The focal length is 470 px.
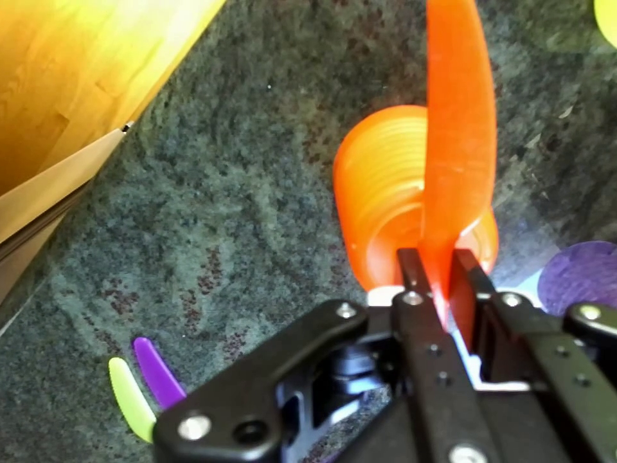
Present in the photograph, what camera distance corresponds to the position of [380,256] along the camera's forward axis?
0.579 feet

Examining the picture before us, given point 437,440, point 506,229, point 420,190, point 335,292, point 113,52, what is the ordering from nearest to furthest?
point 437,440
point 420,190
point 506,229
point 335,292
point 113,52

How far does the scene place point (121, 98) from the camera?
1.191 meters

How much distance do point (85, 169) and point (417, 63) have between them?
2.870 feet

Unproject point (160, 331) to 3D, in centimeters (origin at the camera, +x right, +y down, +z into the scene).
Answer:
(-9.5, 6.4, 31.2)

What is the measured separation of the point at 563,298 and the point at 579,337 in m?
0.189

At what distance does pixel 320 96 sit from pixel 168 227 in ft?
0.379

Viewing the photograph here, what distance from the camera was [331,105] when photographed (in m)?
0.235

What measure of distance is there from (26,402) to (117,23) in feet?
3.278

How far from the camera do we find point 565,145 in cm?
23.3

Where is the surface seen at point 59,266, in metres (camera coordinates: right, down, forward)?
(-0.148, 0.021, 0.295)

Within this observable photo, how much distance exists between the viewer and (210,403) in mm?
90

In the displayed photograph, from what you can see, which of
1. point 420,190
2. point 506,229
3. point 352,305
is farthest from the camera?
point 506,229

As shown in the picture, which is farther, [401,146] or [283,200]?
[283,200]

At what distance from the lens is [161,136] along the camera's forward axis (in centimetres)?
25.2

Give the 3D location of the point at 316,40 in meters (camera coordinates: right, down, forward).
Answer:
(0.004, -0.090, 0.222)

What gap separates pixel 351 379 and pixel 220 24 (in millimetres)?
179

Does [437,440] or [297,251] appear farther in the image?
[297,251]

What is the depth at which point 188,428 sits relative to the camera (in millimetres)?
84

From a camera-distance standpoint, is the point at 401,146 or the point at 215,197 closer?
the point at 401,146

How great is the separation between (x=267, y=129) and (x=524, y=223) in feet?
0.491

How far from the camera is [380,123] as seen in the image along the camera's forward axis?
221 mm

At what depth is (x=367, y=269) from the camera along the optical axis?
7.07 inches
